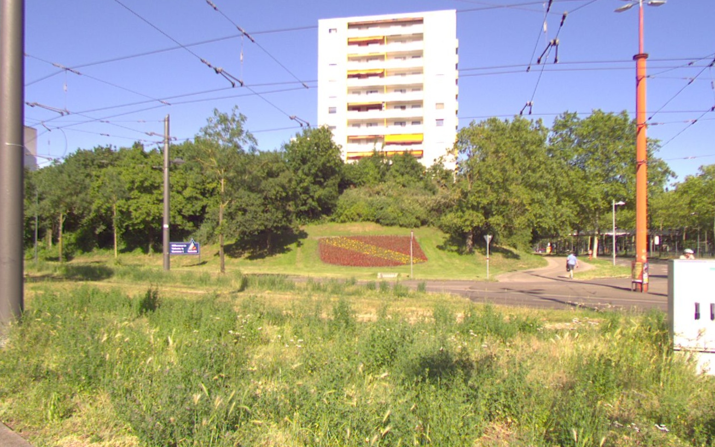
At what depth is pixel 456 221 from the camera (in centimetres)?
4579

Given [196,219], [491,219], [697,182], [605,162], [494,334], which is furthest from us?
[605,162]

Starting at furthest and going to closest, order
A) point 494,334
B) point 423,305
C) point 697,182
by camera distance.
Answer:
point 697,182
point 423,305
point 494,334

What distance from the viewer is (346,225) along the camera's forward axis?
5415 centimetres

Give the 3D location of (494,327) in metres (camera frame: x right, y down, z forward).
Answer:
(2.23, 1.64, 8.87)

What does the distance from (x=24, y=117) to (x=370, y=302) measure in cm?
1069

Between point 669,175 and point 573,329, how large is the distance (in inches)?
2785

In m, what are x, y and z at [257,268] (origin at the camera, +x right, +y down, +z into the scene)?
(-8.15, 3.57, 44.50)

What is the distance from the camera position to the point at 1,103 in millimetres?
6964

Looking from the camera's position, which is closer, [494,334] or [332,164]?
[494,334]

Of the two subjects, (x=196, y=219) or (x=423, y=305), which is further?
(x=196, y=219)

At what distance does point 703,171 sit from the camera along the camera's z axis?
2693 inches

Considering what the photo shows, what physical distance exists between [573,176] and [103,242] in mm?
59860

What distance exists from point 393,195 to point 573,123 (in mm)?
32929

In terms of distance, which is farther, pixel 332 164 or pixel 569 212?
pixel 569 212

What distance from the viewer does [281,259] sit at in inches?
1820

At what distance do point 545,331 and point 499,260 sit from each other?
4075cm

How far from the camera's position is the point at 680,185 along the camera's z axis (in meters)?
78.8

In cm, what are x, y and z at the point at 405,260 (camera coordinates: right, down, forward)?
(390, 297, 4463)

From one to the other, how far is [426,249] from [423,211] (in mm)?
5860

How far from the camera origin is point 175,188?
53791mm

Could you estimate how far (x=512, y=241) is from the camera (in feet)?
194

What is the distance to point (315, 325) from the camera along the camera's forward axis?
31.8ft
